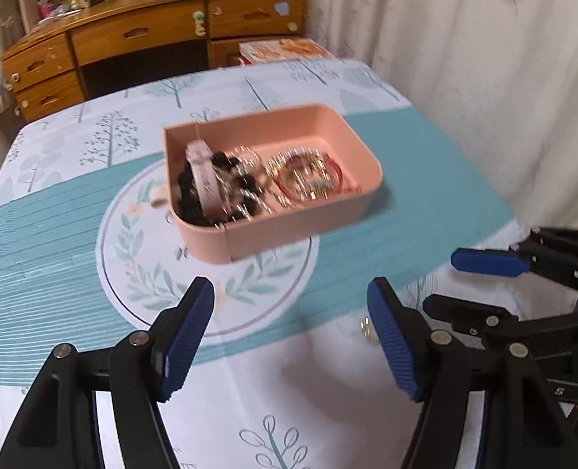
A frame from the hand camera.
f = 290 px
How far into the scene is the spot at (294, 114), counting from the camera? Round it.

It's roughly 12 in from the lens.

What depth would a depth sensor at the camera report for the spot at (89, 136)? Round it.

It's 13 in away.

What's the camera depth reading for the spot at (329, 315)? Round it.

The camera is 9 in from the spot at (329, 315).

